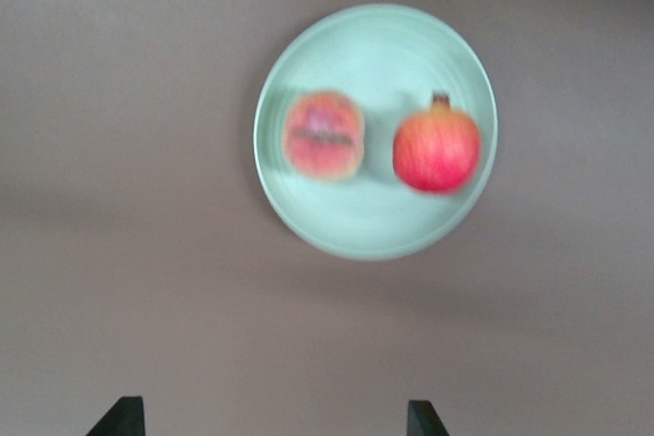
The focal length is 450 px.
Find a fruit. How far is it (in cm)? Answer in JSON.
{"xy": [438, 140], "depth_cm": 37.2}
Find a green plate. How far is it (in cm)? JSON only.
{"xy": [387, 54], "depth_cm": 40.5}
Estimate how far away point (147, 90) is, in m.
0.411
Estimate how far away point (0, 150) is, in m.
0.422
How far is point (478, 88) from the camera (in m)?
0.404
